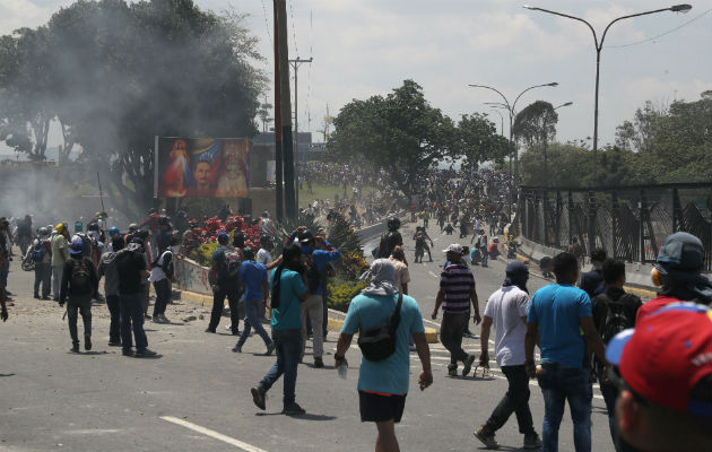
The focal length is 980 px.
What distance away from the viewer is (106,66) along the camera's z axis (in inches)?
2014

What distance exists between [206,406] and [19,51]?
5131cm

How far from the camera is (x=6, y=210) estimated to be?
60344 mm

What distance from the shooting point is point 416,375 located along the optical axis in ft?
39.2

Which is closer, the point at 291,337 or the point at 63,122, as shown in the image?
the point at 291,337

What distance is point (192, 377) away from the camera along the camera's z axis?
11.1 m

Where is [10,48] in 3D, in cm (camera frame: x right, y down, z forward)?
(-2186, -1127, 6225)

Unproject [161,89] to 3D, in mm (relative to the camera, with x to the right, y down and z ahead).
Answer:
(-10235, -7150, 51625)

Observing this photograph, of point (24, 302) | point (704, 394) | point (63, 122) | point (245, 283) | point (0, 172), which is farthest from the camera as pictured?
point (0, 172)

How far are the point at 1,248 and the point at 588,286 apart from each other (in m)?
13.2

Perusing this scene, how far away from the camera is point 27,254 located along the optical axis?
85.0 ft

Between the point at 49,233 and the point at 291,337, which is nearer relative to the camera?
the point at 291,337

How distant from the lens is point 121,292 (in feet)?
42.4

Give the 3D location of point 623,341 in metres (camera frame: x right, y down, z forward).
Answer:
(0.80, 0.34, 2.93)

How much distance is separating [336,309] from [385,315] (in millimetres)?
12194

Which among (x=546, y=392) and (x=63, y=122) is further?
(x=63, y=122)

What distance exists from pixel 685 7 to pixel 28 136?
46240mm

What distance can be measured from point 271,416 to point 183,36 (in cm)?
4784

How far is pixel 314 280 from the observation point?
11.9m

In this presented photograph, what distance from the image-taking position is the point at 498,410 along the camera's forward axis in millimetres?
7887

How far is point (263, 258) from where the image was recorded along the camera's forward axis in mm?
15094

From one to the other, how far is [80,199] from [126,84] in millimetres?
11477

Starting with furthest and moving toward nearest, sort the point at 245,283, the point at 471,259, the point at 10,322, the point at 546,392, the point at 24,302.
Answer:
the point at 471,259, the point at 24,302, the point at 10,322, the point at 245,283, the point at 546,392
